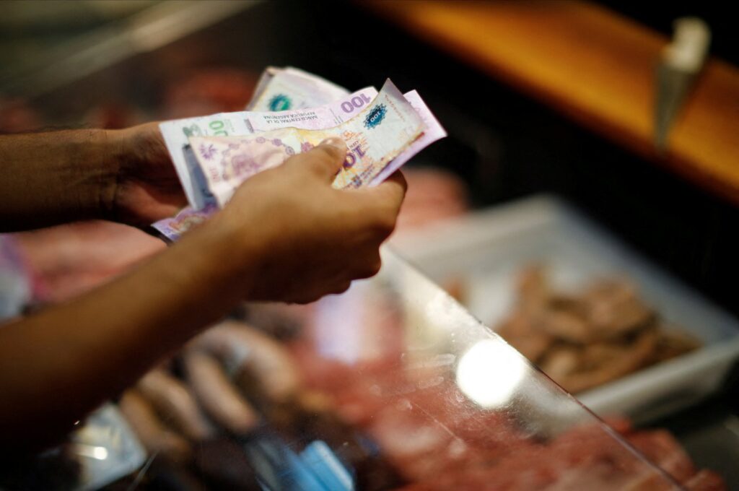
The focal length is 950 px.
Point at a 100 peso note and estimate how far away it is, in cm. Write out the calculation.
Location: (282, 144)
Edges: (200, 169), (422, 124)
Span in pixels = sqrt((422 - 200)^2 + (169 - 124)^2) = 227 px
True span: about 11.8 cm
Depth = focal length * true span / span in pixels = 950 * 11.8 / 227 = 49.4 cm
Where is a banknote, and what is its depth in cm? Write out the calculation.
Location: (411, 150)
Edges: (152, 225), (436, 119)
Span in pixels = sqrt((436 - 152)^2 + (225 - 119)^2) = 303 px
True span: about 15.9 cm
Depth = focal length * true span / span in pixels = 950 * 15.9 / 303 = 49.9 cm
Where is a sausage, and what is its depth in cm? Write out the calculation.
Location: (252, 357)
Edges: (210, 329), (299, 387)
Span in pixels = sqrt((299 - 210)^2 + (387 - 329)^2) = 106 px
True span: about 6.8 cm
Depth = focal length * true span / span in pixels = 950 * 6.8 / 106 = 60.9 cm
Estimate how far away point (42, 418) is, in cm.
42.4
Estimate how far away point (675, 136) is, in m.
0.703
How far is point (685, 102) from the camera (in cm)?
73.5
